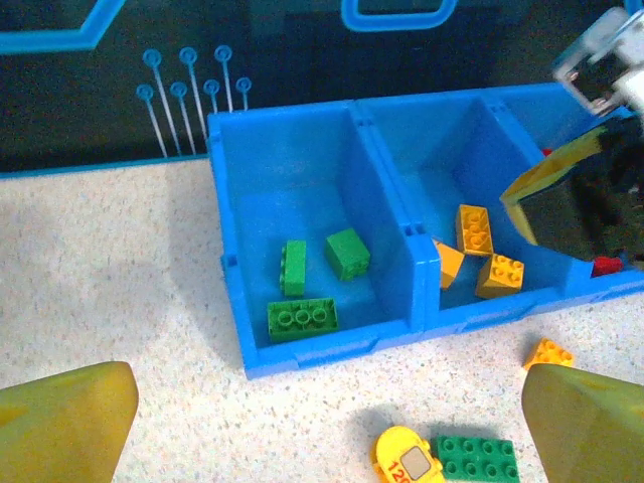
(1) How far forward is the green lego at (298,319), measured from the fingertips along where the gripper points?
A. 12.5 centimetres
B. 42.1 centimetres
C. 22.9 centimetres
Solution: C.
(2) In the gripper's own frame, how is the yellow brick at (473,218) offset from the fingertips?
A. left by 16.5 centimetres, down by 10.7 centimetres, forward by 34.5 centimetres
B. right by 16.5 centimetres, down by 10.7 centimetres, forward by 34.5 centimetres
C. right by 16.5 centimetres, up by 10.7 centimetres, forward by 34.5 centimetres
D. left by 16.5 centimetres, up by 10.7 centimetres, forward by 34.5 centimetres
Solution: B.
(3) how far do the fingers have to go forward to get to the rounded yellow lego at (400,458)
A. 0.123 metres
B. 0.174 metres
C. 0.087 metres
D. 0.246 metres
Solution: A.
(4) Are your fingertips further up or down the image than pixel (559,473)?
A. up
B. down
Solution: A.
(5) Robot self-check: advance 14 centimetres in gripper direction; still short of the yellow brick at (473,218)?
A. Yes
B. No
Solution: A.
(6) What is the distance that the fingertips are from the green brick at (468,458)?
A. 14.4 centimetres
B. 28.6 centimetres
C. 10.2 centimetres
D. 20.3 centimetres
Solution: B.
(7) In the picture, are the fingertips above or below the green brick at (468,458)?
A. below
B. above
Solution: B.
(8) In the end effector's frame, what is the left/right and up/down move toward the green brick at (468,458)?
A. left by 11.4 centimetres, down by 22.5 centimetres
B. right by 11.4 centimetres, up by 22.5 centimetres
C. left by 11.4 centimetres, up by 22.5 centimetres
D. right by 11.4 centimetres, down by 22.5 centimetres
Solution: D.
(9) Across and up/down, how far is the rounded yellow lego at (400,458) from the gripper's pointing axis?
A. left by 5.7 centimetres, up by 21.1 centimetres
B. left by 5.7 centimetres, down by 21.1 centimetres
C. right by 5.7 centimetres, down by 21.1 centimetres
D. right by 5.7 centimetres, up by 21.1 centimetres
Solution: C.
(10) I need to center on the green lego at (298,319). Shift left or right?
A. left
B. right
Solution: A.
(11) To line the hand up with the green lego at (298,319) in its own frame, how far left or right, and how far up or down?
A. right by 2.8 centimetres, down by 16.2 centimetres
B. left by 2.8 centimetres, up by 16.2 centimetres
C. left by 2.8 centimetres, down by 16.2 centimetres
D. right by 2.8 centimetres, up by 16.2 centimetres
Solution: C.
